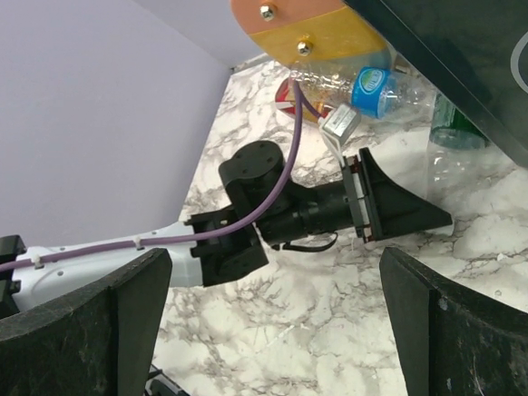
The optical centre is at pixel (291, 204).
Compute the offset of the bottle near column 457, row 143 from the fingertips (where they meet when closed) in the camera frame, x right, y forward, z up, in inches. Answer: 7.5, 11.2, 3.4
What would the camera-frame (x right, y forward, z up) coordinates of the blue label be, in inches, if you shifted the origin to the gripper's fingertips? Answer: 4.5, 14.5, 7.3
